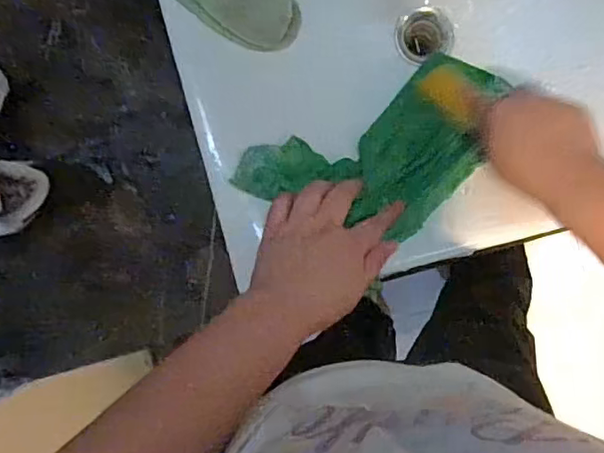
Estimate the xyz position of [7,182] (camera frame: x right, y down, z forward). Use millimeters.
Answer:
(-264, -44, 608)

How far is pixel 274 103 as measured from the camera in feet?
1.951

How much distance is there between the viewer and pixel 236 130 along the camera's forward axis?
567mm

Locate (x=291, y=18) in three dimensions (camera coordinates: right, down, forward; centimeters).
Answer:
(-0.5, -20.7, 57.8)

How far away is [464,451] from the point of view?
247 millimetres

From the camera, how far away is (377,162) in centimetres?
55.5

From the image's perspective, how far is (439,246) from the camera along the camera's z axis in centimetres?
52.5

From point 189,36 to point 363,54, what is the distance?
0.178 m

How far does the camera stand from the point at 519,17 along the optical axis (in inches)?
22.52

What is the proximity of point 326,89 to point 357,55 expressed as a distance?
1.95 inches

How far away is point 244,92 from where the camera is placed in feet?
1.899

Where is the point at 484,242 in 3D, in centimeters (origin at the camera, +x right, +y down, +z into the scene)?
(17.2, 1.5, 52.0)

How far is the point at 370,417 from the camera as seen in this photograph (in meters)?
0.291

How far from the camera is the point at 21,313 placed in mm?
733
